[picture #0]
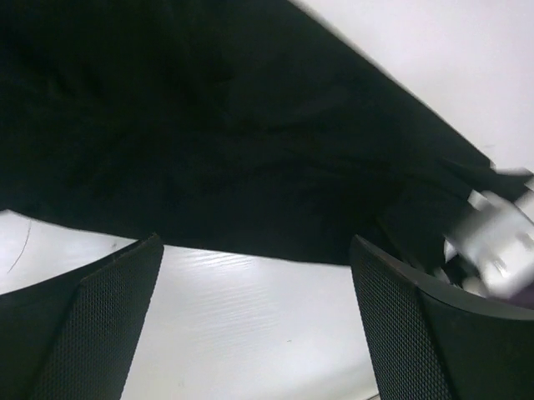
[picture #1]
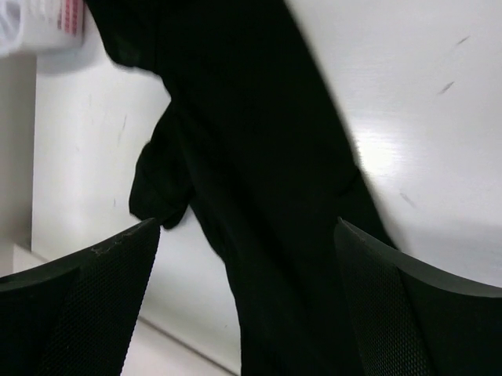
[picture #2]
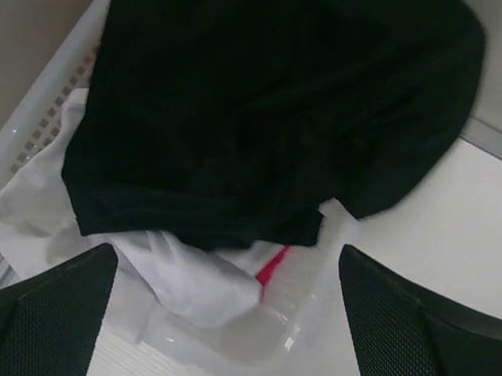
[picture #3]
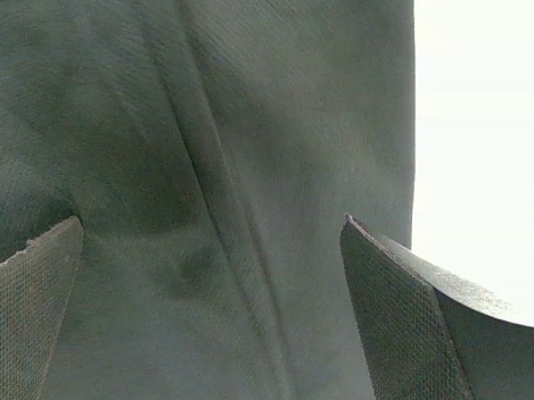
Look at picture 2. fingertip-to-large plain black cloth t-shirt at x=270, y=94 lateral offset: right: 3 cm
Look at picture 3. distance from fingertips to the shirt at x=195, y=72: 5 cm
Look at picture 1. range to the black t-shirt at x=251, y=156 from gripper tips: 19 cm
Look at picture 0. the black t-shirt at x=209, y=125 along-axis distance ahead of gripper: 11 cm
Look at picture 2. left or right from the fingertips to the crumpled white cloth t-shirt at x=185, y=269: left
